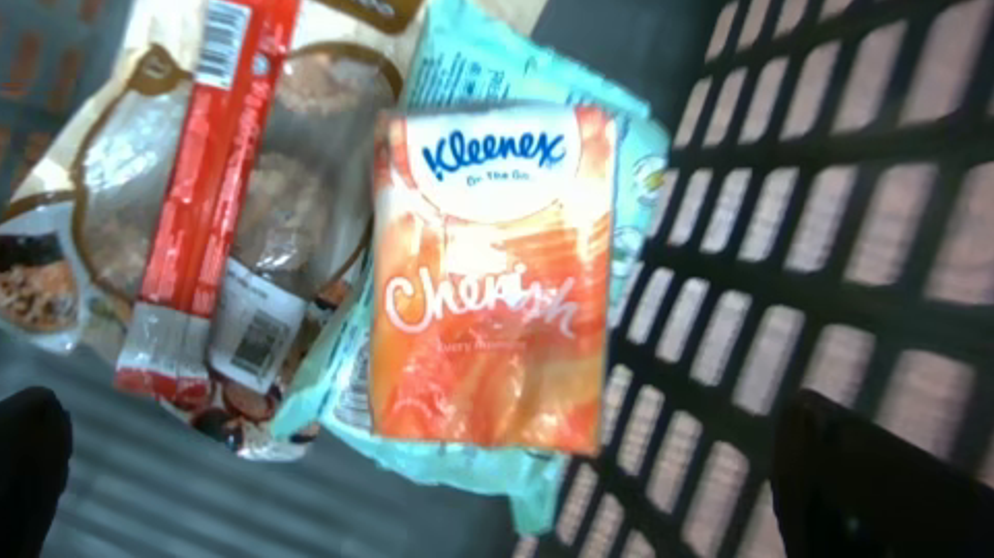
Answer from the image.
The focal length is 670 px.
[INFO] the orange tissue pack longest visible dimension: 0.071 m
[INFO] width (the orange tissue pack): 0.048 m
[INFO] closer to viewer the small white label at (263, 311) vs the teal packet at (478, 63): the teal packet
[INFO] the small white label at (263, 311) width: 0.029 m
[INFO] measured depth of the long red stick packet at (249, 7): 0.249 m
